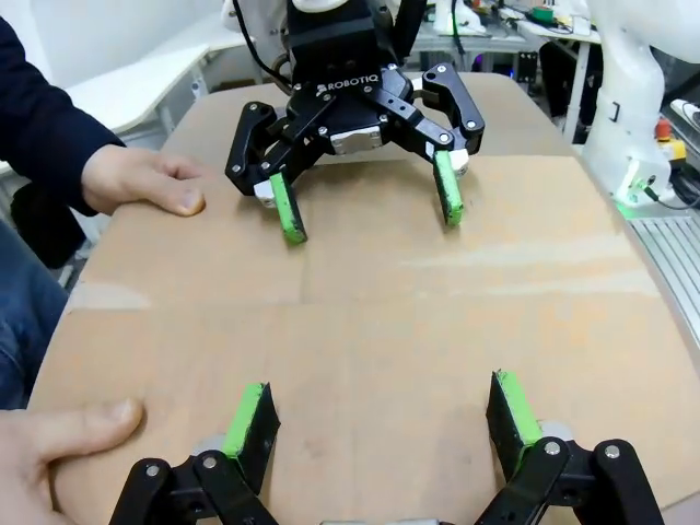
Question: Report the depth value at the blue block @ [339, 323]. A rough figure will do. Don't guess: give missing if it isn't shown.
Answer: missing

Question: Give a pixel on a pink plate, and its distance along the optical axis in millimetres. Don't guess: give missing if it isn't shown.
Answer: missing

